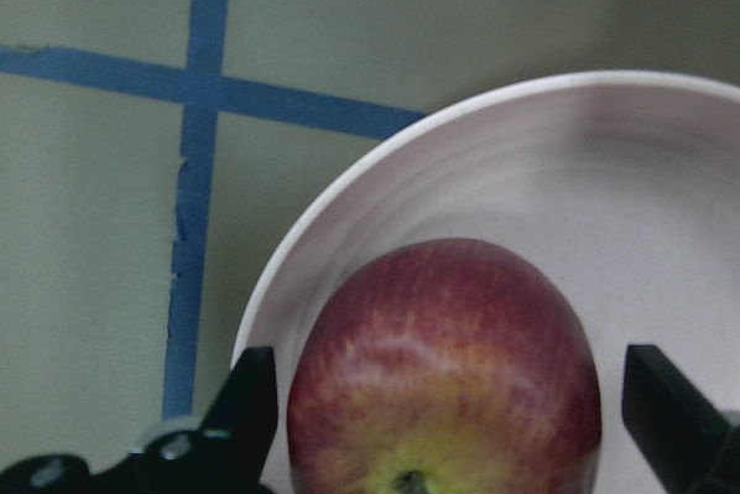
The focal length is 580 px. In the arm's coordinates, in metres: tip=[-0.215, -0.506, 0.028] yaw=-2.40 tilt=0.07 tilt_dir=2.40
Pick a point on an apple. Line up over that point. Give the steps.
Apple: at (443, 396)
Spot straight below the gripper: (447, 362)
Error right in the picture ≈ -0.004 m
Error up in the picture ≈ 0.020 m (as if seen from straight overhead; perspective puts the point's pixel below the landing spot)
Picture right, in the arm's axes = (cos(yaw), sin(yaw)) = (cos(-2.40), sin(-2.40)) = (-0.737, -0.675)
Picture up, in the arm's axes = (-sin(yaw), cos(yaw)) = (0.675, -0.737)
Move = error right × picture right + error up × picture up = -0.004 × (-0.737, -0.675) + 0.020 × (0.675, -0.737) = (0.016, -0.012) m
Target = tip + move = (-0.215, -0.506) + (0.016, -0.012) = (-0.199, -0.518) m
Length of the move = √(0.016² + (-0.012)²) = 0.02000 m
Lined up already (within 0.02 m)? 0.02000 ≥ 0.02, so no
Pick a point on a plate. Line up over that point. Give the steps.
Plate: at (639, 186)
Spot straight below the gripper: (447, 362)
Error right in the picture ≈ 0.052 m
Error up in the picture ≈ 0.046 m
Picture right, in the arm's axes = (cos(yaw), sin(yaw)) = (cos(-2.40), sin(-2.40)) = (-0.737, -0.675)
Picture up, in the arm's axes = (-sin(yaw), cos(yaw)) = (0.675, -0.737)
Move = error right × picture right + error up × picture up = 0.052 × (-0.737, -0.675) + 0.046 × (0.675, -0.737) = (-0.007, -0.069) m
Target = tip + move = (-0.215, -0.506) + (-0.007, -0.069) = (-0.222, -0.575) m
Length of the move = √((-0.007)² + (-0.069)²) = 0.069 m
Lined up already (within 0.02 m)? 0.069 ≥ 0.02, so no
